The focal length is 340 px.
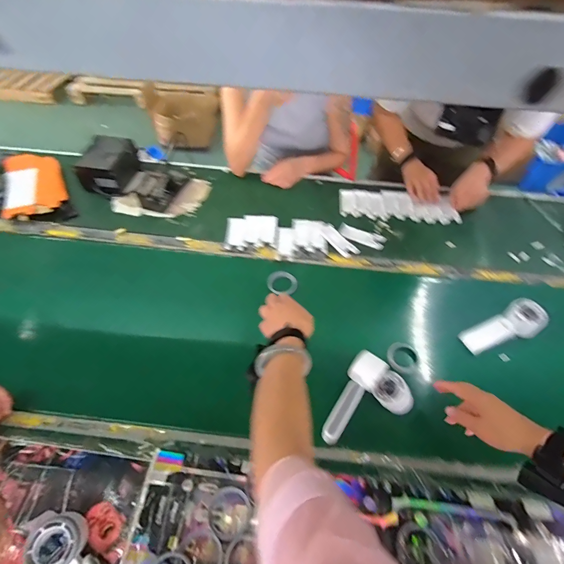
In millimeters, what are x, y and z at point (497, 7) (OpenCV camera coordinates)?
(73, -92, 115)

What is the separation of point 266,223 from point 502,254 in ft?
1.887

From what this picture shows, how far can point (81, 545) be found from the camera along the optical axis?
0.439 m

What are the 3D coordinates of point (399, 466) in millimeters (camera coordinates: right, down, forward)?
(180, 284, 526)

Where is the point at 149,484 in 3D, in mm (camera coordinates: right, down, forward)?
(-193, 295, 499)

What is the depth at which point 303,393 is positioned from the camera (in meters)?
0.414

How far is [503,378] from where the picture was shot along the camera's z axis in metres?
0.649

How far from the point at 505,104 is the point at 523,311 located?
0.676 metres

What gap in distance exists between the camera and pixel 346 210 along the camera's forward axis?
902mm

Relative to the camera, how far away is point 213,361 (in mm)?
634

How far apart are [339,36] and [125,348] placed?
60.2cm

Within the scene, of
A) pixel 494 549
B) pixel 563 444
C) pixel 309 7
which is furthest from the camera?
pixel 494 549

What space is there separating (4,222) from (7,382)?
17.40 inches

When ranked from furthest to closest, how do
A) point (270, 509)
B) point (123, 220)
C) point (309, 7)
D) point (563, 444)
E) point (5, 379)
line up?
point (123, 220), point (5, 379), point (563, 444), point (270, 509), point (309, 7)

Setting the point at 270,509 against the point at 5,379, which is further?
the point at 5,379

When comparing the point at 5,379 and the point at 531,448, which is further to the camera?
the point at 5,379

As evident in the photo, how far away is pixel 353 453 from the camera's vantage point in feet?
1.768

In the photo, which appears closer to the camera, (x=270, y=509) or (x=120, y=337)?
(x=270, y=509)

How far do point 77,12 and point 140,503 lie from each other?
1.843 feet

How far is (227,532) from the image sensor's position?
0.468 m

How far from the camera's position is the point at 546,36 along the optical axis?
0.118 m

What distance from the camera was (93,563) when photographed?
0.431m

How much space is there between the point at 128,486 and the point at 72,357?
24.7cm
